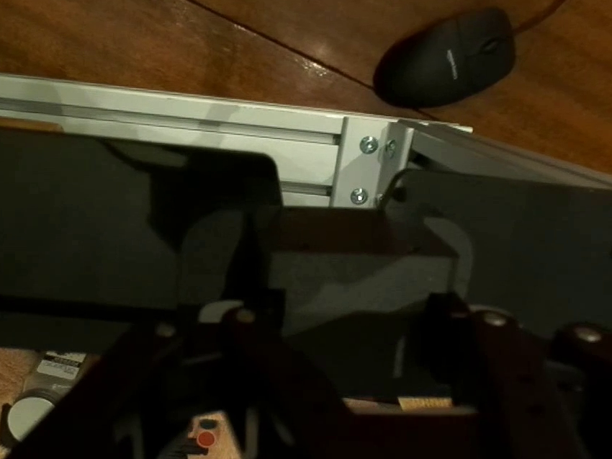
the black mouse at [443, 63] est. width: 0.06 metres.
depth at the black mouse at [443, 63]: 0.40 metres.
